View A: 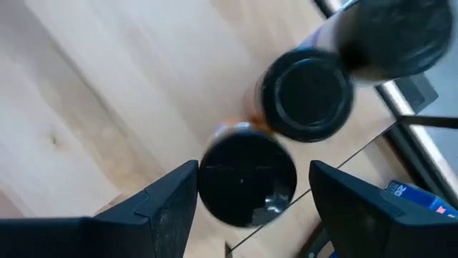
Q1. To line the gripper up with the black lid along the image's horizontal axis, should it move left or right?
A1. right

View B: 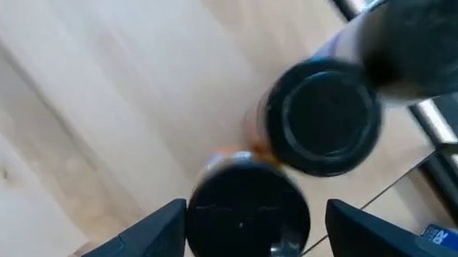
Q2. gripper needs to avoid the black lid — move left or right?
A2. left

